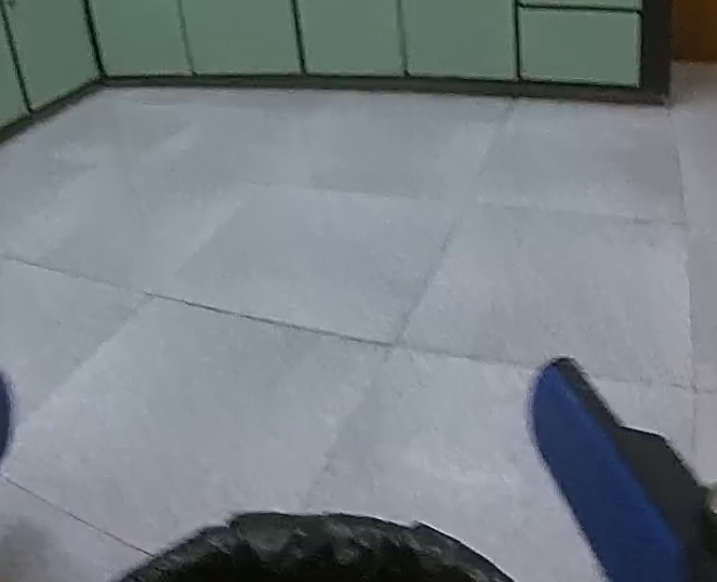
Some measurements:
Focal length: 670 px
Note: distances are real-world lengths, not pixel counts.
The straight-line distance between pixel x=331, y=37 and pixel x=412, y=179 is 0.75 meters.
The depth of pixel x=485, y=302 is 1.14 meters.
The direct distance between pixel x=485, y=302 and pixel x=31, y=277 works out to 0.94 meters.
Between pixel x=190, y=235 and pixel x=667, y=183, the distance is 1.09 meters.
